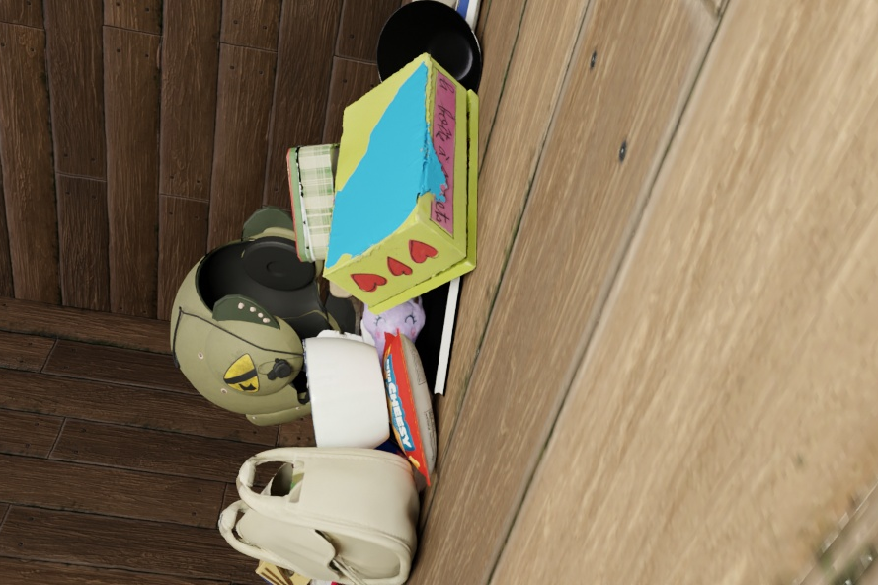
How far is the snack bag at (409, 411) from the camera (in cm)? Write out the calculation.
Edge pixels: (399, 333), (423, 488)
Real span ~ 14.2 cm
Span in pixels = sqrt((423 - 399)**2 + (488 - 333)**2) = 157 px
Focal length ~ 910 px
Distance = focal length * real span / span in pixels = 910 * 14.2 / 157 = 82.3 cm
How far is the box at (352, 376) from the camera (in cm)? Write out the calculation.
Edge pixels: (346, 333), (346, 433)
Real span ~ 10.8 cm
Span in pixels = 433 - 333 = 100 px
Distance = focal length * real span / span in pixels = 910 * 10.8 / 100 = 98.3 cm
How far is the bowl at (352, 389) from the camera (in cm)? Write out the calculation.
Edge pixels: (336, 330), (350, 447)
Real span ~ 10.6 cm
Span in pixels = sqrt((350 - 336)**2 + (447 - 330)**2) = 118 px
Distance = focal length * real span / span in pixels = 910 * 10.6 / 118 = 81.7 cm
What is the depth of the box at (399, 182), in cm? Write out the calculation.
Edge pixels: (424, 53), (394, 306)
Real span ~ 23.4 cm
Span in pixels = sqrt((424 - 394)**2 + (306 - 53)**2) = 255 px
Distance = focal length * real span / span in pixels = 910 * 23.4 / 255 = 83.5 cm
